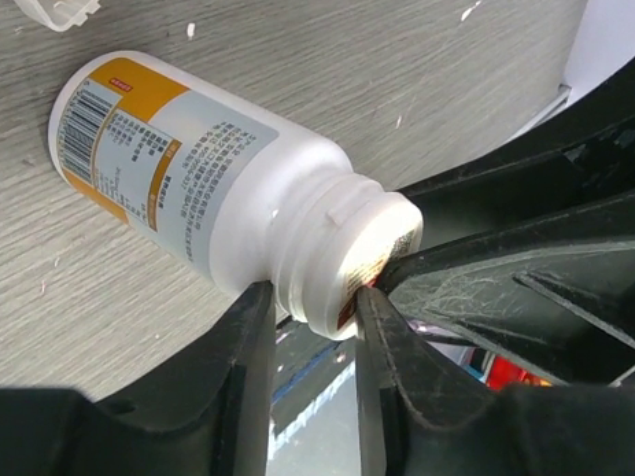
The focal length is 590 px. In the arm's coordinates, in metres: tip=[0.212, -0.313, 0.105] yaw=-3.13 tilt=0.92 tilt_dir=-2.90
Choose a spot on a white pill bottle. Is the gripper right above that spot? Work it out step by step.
White pill bottle: at (229, 183)
Spot straight below the gripper: (84, 162)
Error right in the picture ≈ -0.003 m
Error up in the picture ≈ 0.025 m, ignoring height (the point only appears below the landing spot because of the viewpoint)
Picture right, in the arm's axes = (cos(yaw), sin(yaw)) = (cos(-3.13), sin(-3.13)) = (-1.000, -0.012)
Picture up, in the arm's axes = (-sin(yaw), cos(yaw)) = (0.012, -1.000)
Move = error right × picture right + error up × picture up = -0.003 × (-1.000, -0.012) + 0.025 × (0.012, -1.000) = (0.003, -0.025) m
Target = tip + move = (0.212, -0.313) + (0.003, -0.025) = (0.215, -0.338) m
Length of the move = √(0.003² + (-0.025)²) = 0.025 m
Lined up (within 0.02 m)? 0.025 ≥ 0.02, so no
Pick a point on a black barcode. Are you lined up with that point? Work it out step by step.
Black barcode: at (88, 110)
Spot straight below the gripper: (84, 162)
Error right in the picture ≈ -0.004 m
Error up in the picture ≈ 0.026 m
Picture right, in the arm's axes = (cos(yaw), sin(yaw)) = (cos(-3.13), sin(-3.13)) = (-1.000, -0.012)
Picture up, in the arm's axes = (-sin(yaw), cos(yaw)) = (0.012, -1.000)
Move = error right × picture right + error up × picture up = -0.004 × (-1.000, -0.012) + 0.026 × (0.012, -1.000) = (0.004, -0.026) m
Target = tip + move = (0.212, -0.313) + (0.004, -0.026) = (0.216, -0.339) m
Length of the move = √(0.004² + (-0.026)²) = 0.026 m
Lined up (within 0.02 m)? 0.026 ≥ 0.02, so no
